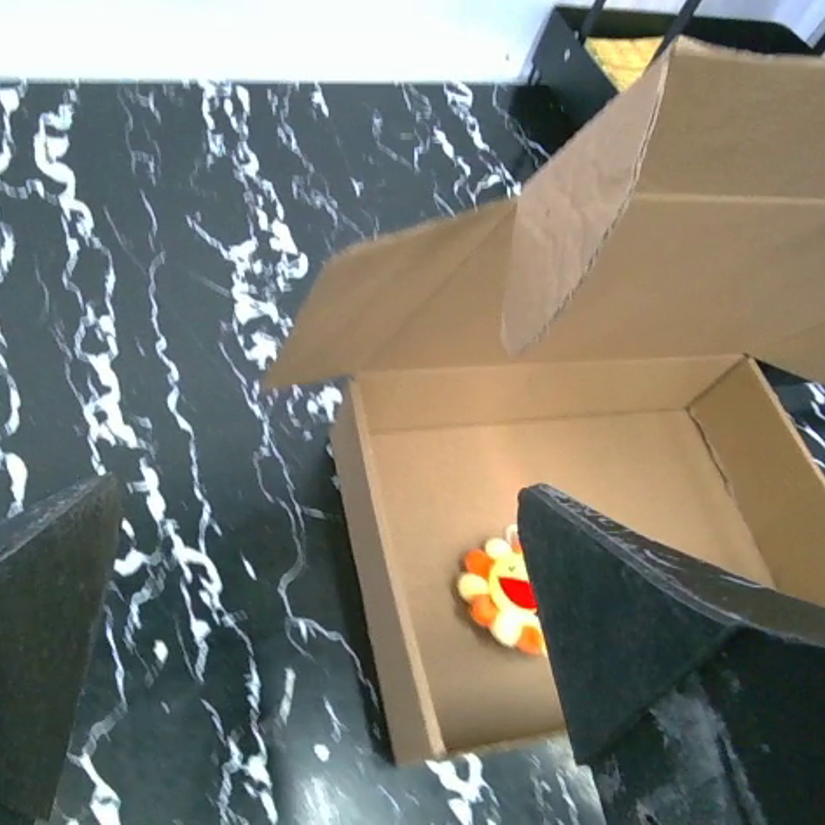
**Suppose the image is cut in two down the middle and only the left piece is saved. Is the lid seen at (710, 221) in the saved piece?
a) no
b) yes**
a

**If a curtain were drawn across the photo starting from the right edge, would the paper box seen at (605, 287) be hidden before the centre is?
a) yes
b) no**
a

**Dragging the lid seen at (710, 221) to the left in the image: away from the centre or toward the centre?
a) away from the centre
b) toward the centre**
b

